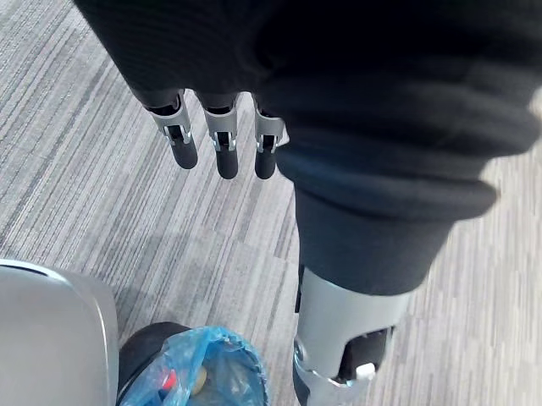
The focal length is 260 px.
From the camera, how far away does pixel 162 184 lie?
0.54 meters

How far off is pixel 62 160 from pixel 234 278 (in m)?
0.40

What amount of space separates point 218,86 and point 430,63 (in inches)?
2.38

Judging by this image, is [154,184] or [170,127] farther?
[154,184]

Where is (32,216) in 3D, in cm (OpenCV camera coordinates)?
(-41.4, 1.0, 43.5)

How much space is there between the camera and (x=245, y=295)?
1.949ft

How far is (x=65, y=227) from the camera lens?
45.5 cm

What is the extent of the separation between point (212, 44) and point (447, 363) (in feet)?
4.06

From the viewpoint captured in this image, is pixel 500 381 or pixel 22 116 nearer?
pixel 22 116

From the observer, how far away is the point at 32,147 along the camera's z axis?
44.7 cm

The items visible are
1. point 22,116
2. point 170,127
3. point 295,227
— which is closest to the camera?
point 170,127

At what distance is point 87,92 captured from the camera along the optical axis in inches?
19.61

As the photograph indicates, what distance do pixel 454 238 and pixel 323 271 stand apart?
1.24 meters

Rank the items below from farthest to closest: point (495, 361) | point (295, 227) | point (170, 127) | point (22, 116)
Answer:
point (495, 361) > point (295, 227) > point (22, 116) > point (170, 127)

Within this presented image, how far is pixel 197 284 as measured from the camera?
21.51 inches

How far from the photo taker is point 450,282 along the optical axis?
101.6cm

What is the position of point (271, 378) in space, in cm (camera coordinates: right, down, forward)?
(-1.4, 38.9, 59.8)

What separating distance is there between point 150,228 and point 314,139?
53.1cm

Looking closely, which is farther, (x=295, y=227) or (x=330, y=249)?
(x=295, y=227)

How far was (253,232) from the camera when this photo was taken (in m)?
0.63

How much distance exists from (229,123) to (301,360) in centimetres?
13.3

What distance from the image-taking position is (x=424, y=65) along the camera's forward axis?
4.8 centimetres

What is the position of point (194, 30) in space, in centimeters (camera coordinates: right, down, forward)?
(-2.0, -4.4, 6.2)
